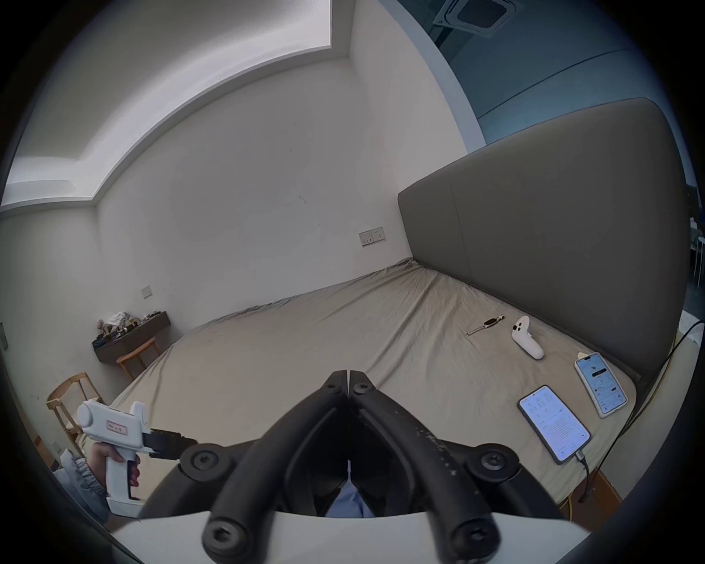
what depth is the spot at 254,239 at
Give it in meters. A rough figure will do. 1.38m
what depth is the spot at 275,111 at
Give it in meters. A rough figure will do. 1.14m
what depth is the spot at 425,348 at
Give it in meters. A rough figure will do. 0.56m
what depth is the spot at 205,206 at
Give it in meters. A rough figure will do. 1.28m
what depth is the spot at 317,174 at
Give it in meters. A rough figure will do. 1.31m
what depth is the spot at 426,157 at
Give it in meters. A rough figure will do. 1.13m
